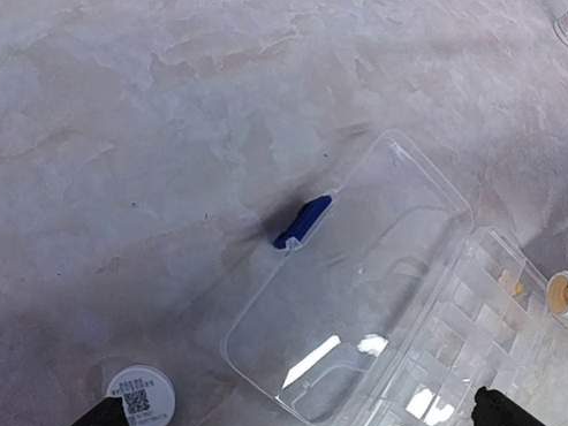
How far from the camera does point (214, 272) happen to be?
16.1cm

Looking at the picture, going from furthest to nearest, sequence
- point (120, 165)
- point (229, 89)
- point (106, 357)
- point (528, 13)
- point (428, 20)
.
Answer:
1. point (528, 13)
2. point (428, 20)
3. point (229, 89)
4. point (120, 165)
5. point (106, 357)

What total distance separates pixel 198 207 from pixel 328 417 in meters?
0.10

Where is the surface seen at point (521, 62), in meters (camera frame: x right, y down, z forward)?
(0.187, -0.120, 0.270)

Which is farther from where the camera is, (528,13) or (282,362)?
(528,13)

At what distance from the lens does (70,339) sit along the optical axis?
13.8cm

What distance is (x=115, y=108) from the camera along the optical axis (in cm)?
17.0

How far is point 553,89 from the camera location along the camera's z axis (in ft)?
0.90

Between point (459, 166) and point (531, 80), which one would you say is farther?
point (531, 80)

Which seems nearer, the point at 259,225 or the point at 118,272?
the point at 118,272

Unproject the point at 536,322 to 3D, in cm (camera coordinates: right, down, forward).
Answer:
(14.6, 6.3, 19.9)

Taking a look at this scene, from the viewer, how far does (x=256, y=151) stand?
182mm

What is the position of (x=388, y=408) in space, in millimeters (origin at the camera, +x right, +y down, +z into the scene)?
(46, 86, 162)

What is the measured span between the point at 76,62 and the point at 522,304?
268 mm

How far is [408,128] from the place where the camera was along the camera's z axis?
21.1 cm

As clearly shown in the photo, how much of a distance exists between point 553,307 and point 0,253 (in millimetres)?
257

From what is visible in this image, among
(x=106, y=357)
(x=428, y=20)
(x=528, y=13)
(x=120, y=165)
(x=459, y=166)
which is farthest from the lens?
(x=528, y=13)

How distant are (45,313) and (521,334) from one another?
0.767ft

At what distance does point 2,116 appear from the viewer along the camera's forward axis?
154 mm

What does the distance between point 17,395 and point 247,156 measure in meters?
0.14

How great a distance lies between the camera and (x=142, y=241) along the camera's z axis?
0.515ft

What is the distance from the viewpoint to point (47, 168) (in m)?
0.15

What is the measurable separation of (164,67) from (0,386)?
159mm
